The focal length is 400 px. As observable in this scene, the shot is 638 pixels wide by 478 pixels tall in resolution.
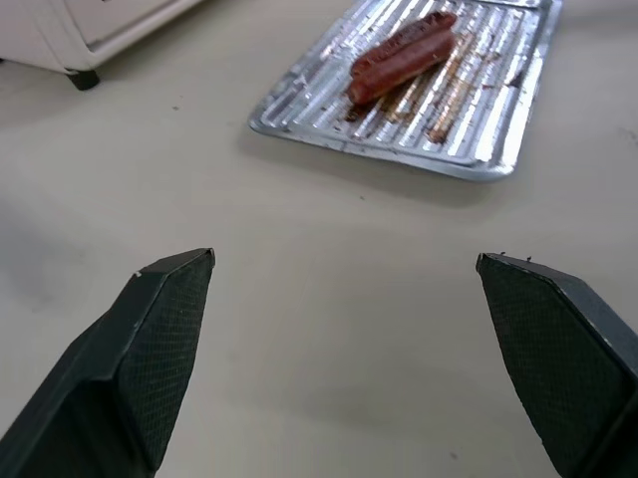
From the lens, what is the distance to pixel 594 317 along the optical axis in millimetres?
66

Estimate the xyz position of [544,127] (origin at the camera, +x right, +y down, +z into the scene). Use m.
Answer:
(0.122, -0.062, 0.208)

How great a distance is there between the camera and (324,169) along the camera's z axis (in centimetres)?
21.0

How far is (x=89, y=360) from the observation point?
58 mm

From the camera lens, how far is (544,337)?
73mm

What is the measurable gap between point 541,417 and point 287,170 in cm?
16.9

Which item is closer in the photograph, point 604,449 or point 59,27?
point 604,449

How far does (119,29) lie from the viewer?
0.892 feet

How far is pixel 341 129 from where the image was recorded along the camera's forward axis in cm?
23.1

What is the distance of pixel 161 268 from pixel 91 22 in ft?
0.83

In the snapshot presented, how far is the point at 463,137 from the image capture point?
0.22 metres

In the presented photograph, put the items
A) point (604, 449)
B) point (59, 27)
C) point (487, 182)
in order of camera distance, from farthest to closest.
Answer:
point (59, 27) → point (487, 182) → point (604, 449)

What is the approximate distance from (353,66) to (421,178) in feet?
0.38

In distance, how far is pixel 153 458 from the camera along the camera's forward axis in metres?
0.07

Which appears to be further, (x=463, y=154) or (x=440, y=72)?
(x=440, y=72)

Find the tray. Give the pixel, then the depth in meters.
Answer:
(299,110), 0.255 meters

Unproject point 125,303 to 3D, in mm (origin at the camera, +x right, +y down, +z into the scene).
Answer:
(-33, 10, 67)

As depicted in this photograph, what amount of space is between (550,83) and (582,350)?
22.9 cm
